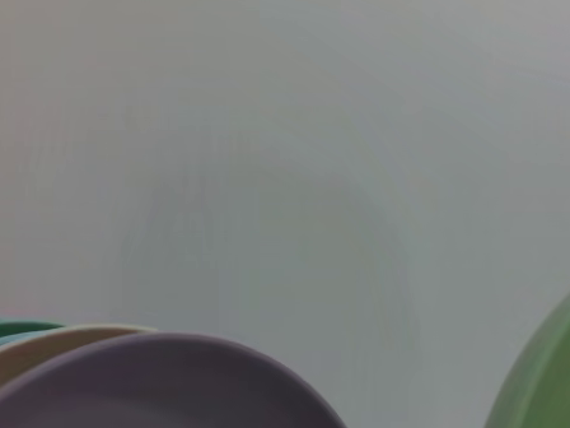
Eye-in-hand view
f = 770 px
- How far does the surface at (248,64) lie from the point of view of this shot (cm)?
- ~45.0 cm
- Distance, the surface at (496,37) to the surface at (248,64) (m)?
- ~0.176 m
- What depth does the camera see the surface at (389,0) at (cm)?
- ~49.3 cm
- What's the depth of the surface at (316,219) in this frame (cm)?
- ~45.3 cm
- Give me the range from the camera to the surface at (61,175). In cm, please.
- ~39.6 cm
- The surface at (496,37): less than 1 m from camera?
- Yes
